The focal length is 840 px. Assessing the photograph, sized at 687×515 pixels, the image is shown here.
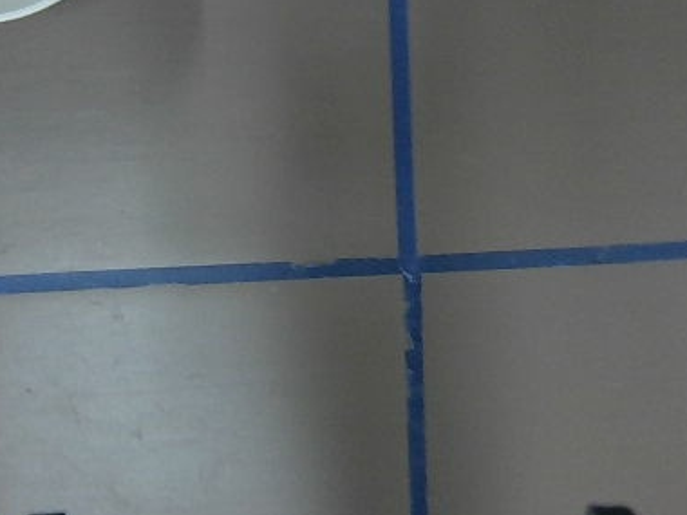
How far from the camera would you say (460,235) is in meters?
0.460

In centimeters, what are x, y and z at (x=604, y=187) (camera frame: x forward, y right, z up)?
(46.6, 13.9, 3.8)

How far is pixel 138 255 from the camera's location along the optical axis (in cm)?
43.9

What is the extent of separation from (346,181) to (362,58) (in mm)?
65

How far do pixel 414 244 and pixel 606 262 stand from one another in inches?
4.14

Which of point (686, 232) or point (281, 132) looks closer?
point (281, 132)

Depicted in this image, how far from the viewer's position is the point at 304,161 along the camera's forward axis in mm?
443

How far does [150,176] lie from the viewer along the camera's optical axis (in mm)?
433

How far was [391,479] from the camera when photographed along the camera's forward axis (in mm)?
478

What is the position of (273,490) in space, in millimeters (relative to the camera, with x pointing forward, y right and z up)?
(471, -39, -130)

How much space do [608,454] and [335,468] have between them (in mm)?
153

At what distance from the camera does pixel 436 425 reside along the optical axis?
0.476m

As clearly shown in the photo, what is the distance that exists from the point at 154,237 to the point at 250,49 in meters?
0.111

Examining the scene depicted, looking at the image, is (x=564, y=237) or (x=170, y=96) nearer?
(x=170, y=96)

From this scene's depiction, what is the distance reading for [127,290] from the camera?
1.448 ft

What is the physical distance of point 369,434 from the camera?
47.2cm

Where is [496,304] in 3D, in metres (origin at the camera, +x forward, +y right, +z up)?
(0.469, 0.082, -0.025)

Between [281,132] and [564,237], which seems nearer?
[281,132]

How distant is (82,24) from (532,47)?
0.235 meters

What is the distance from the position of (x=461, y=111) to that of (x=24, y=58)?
0.230m

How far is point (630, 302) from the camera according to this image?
478mm
